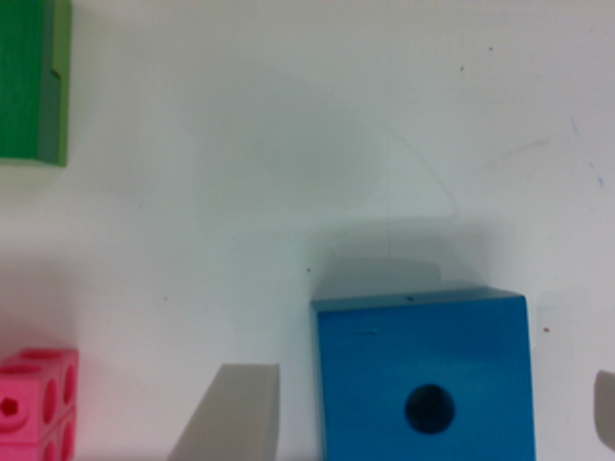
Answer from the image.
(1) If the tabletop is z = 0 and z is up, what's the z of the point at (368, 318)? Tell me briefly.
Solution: It's 1.2in up.
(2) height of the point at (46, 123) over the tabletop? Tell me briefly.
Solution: Its height is 0.8in.
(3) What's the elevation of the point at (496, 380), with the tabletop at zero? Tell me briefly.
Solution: Its height is 1.2in.
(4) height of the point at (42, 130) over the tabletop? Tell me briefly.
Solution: It's 1.0in up.
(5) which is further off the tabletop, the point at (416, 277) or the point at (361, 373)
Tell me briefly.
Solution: The point at (361, 373) is higher.
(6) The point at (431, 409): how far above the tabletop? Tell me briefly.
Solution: It's 0.7in up.
